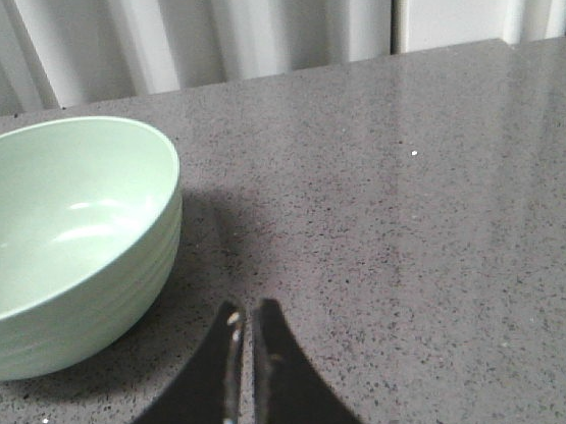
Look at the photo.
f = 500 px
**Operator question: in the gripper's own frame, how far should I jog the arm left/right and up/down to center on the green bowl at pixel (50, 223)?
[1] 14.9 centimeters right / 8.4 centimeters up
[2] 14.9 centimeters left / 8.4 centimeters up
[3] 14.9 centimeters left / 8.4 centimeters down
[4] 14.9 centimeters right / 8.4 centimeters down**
[3]

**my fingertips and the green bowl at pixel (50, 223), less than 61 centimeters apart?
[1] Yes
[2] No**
[1]

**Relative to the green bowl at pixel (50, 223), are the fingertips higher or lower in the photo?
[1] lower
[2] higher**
[1]

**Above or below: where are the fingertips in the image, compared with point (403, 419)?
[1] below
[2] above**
[2]

